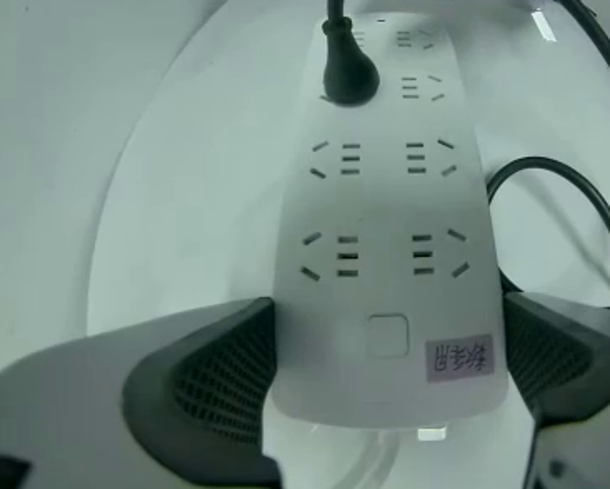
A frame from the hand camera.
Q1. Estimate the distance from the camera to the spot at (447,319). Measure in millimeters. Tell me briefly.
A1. About 88 mm from the camera.

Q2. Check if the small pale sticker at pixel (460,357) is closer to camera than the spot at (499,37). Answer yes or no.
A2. Yes

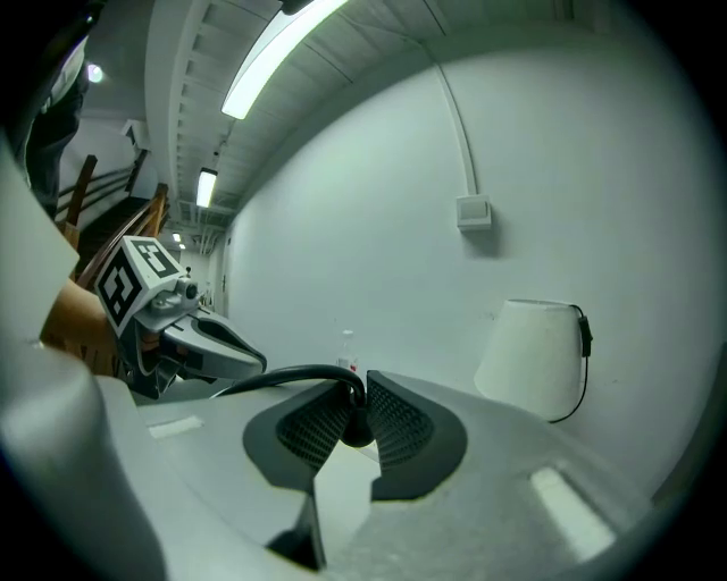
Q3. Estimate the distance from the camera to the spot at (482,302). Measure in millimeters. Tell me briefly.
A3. About 379 mm from the camera.

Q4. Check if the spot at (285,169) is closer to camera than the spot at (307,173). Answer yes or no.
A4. No

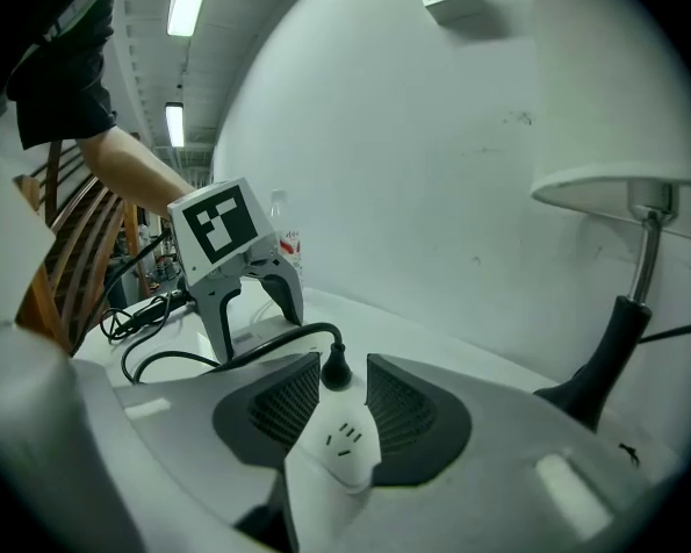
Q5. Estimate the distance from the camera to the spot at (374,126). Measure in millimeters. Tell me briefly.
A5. About 249 mm from the camera.

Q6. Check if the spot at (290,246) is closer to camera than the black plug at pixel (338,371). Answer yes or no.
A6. No

